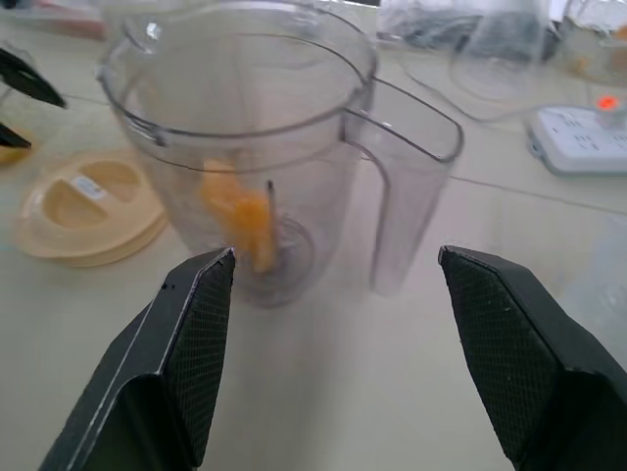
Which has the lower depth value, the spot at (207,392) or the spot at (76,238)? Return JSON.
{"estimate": "spot at (207,392)"}
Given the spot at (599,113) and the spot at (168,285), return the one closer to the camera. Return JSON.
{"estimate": "spot at (168,285)"}
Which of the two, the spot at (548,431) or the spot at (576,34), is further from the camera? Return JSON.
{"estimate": "spot at (576,34)"}
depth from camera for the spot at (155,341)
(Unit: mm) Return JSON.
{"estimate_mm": 60}
